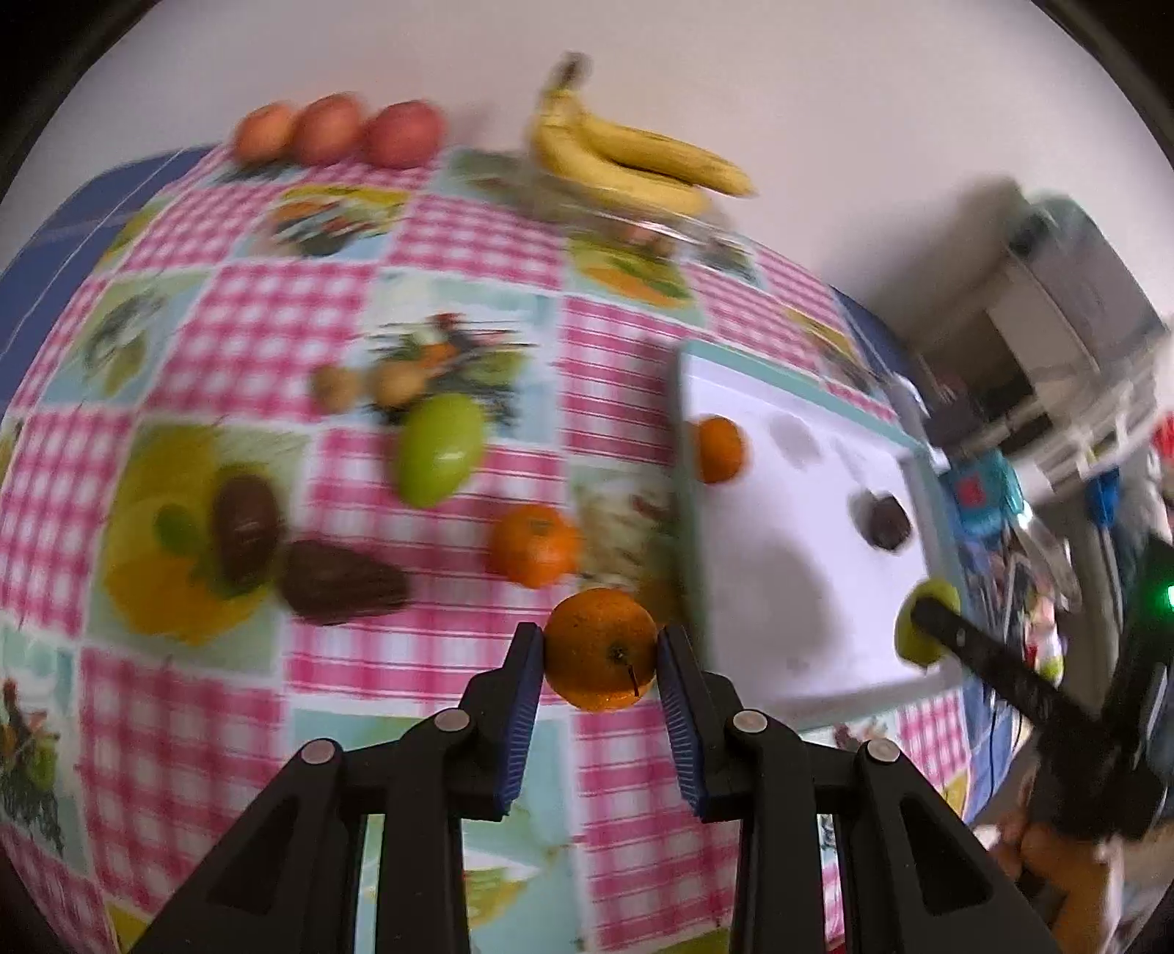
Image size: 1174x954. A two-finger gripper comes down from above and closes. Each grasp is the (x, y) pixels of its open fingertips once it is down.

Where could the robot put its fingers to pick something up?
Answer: [[316, 452], [357, 350]]

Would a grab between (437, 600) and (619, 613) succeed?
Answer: No

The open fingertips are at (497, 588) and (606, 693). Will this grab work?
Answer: No

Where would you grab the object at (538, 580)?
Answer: [[475, 513], [581, 592]]

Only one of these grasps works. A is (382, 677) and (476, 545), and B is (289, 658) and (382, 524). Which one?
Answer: B

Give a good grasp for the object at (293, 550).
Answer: [[338, 660], [358, 535]]

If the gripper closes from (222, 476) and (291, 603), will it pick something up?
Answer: No

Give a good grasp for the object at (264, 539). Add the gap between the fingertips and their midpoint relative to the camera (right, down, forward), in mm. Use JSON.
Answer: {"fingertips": [[194, 586], [312, 487]], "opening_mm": 71, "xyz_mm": [-144, 8, 149]}

